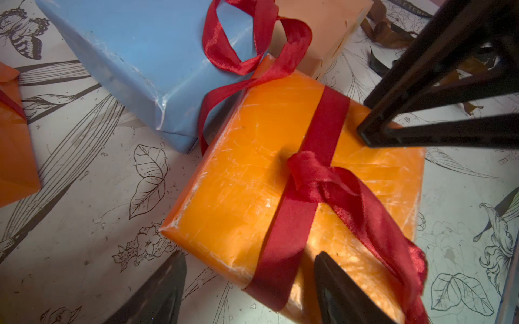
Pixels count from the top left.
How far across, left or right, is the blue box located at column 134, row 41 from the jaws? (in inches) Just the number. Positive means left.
+3.1

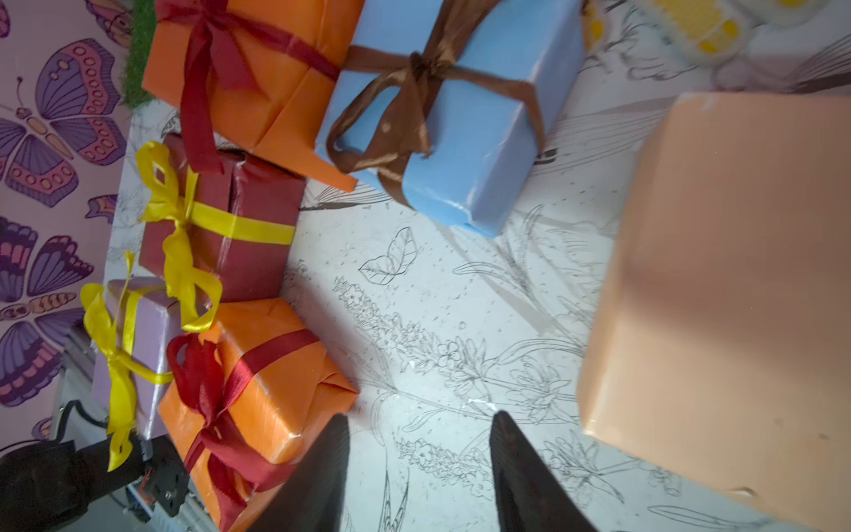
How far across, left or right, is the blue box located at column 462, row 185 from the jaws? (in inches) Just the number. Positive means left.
-0.9

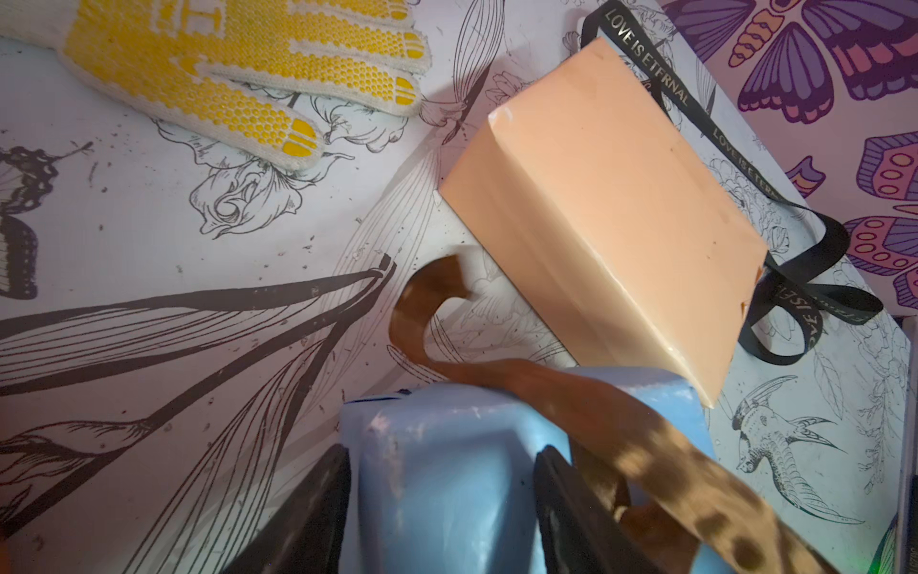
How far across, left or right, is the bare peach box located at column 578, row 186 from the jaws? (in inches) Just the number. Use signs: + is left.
-2.6

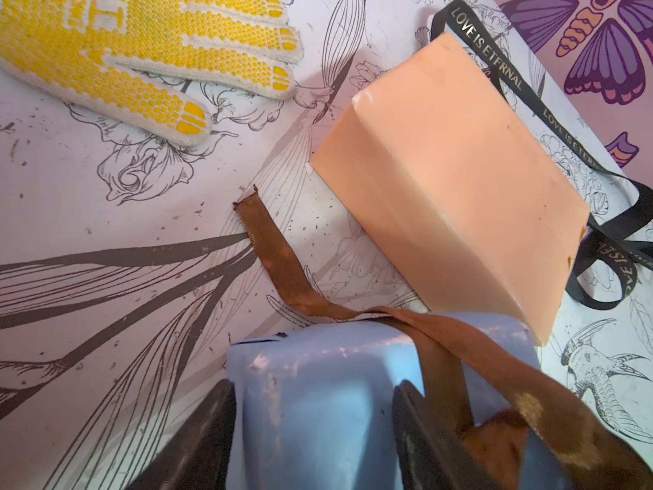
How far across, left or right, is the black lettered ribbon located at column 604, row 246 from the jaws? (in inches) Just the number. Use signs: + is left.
-12.1

